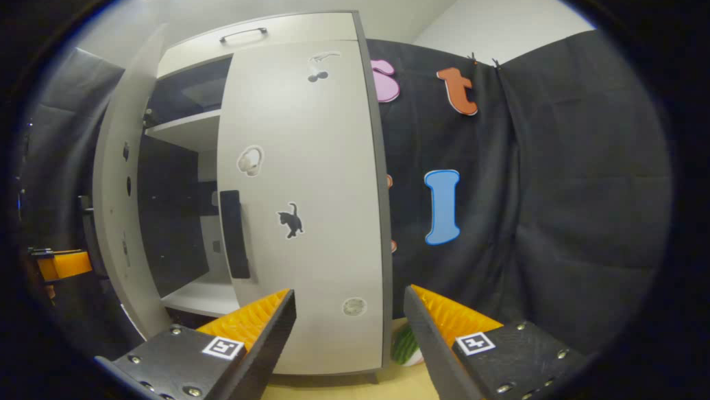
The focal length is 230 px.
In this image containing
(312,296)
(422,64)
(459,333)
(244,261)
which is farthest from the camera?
(422,64)

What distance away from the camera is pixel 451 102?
2.282 feet

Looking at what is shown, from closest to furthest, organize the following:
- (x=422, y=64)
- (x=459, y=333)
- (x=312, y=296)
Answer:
(x=459, y=333) < (x=312, y=296) < (x=422, y=64)

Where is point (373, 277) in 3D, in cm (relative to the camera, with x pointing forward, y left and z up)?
(32.7, -3.0, -13.9)

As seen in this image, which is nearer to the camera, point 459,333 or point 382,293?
point 459,333

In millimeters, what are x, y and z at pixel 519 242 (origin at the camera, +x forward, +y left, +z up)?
(736, -708, -206)

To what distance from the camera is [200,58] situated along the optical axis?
308mm

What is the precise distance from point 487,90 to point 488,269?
871 mm

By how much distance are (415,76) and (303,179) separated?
0.69m

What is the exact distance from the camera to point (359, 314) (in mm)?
325

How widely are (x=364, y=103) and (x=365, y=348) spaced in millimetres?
497

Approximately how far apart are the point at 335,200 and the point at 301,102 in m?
0.18

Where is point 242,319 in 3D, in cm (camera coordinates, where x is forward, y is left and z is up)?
(9.3, 6.1, -7.5)

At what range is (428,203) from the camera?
73.5 cm

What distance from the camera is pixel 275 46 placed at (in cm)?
29.9

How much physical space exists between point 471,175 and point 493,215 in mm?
203

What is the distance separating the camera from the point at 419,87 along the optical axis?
2.246 ft

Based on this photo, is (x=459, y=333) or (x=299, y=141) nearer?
(x=459, y=333)

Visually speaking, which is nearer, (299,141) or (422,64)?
(299,141)

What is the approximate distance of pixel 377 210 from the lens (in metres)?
0.33

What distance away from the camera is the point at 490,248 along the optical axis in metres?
0.77

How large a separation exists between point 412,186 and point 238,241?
1.944 ft

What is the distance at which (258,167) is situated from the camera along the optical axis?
0.30 metres
